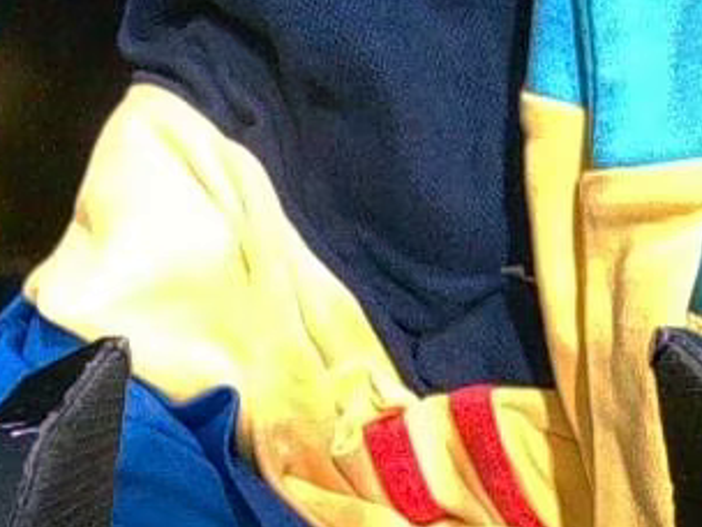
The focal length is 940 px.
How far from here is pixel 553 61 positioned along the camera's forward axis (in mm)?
183

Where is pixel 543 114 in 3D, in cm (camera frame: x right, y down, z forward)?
(3.7, -2.8, 18.6)

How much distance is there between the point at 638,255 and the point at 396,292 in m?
0.06

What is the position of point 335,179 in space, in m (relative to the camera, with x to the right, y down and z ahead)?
(-0.004, -0.018, 0.210)

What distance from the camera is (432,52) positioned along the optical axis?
0.648 ft

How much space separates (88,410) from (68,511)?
13mm

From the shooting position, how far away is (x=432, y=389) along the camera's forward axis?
0.22m

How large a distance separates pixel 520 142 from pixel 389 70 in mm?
31

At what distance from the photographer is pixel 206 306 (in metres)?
0.20

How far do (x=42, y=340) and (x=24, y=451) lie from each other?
12.2 centimetres

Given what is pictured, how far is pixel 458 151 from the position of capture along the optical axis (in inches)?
7.92

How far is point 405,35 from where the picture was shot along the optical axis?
0.20 m

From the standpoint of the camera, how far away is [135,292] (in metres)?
0.20

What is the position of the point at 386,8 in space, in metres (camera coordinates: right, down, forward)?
(0.007, -0.051, 0.197)

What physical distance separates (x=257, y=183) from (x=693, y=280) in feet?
0.30

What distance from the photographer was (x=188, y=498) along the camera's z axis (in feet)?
0.60

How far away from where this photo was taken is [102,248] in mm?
203

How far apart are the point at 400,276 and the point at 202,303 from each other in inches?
1.81
